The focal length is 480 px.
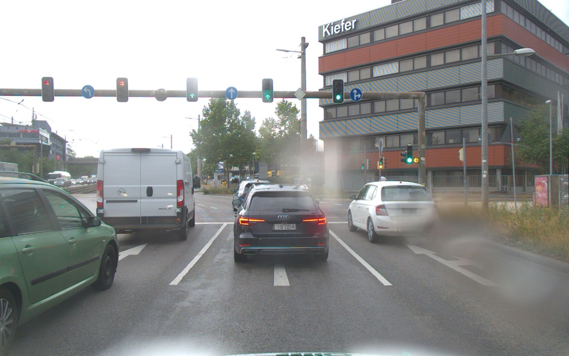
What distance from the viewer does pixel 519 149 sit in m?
43.3

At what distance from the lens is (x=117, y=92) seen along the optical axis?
70.6ft

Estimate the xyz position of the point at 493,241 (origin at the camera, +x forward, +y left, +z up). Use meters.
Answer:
(11.03, -4.71, -1.45)

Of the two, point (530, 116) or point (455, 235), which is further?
point (530, 116)

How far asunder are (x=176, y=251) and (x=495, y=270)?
6.38 m

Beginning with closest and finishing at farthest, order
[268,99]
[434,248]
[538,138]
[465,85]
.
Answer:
[434,248] → [268,99] → [538,138] → [465,85]

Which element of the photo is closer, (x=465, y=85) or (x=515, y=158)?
(x=515, y=158)

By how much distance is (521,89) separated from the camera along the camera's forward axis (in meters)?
50.4

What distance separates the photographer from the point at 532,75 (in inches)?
2044

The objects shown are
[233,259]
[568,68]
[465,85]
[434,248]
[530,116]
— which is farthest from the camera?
[568,68]

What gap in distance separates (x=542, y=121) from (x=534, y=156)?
3.24 m

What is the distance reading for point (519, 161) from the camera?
4486cm

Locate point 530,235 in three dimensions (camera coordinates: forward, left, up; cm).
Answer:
(1028, -518, -123)

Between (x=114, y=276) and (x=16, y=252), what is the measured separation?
2646 millimetres

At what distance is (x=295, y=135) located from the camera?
147 feet

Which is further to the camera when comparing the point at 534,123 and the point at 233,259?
the point at 534,123

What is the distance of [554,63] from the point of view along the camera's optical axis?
57.5 m

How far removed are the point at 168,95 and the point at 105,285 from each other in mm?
16562

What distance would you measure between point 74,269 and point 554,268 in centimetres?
756

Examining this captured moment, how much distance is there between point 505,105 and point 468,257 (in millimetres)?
40923

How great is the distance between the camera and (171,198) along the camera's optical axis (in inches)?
444

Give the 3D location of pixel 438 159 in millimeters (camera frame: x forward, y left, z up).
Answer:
(50034, -15593, 1564)

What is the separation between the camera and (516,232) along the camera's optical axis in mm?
10824
